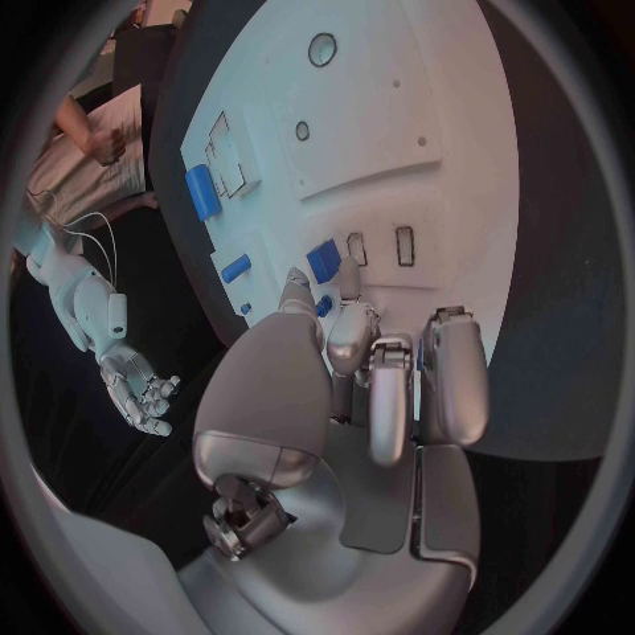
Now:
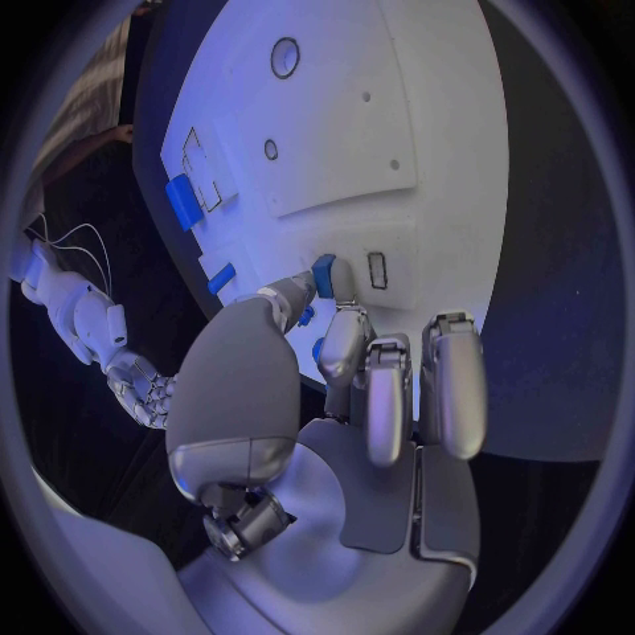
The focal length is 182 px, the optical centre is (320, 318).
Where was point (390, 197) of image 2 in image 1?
[417, 174]
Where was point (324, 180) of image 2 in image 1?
[355, 157]
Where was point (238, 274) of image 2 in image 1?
[253, 266]
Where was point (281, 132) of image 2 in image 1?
[313, 115]
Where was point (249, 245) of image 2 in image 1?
[267, 234]
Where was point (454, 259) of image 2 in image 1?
[477, 232]
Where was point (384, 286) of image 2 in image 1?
[411, 263]
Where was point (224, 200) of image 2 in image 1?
[247, 184]
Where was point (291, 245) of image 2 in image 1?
[315, 228]
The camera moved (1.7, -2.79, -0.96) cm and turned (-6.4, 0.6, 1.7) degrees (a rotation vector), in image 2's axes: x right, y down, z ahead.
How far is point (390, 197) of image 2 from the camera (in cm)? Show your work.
In image 1: (417, 174)
Lens distortion: too large to triangulate
Depth by eye ≈ 9.3 cm
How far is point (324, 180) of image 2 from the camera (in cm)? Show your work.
In image 1: (355, 157)
Lens distortion: too large to triangulate
Depth by eye ≈ 10.1 cm
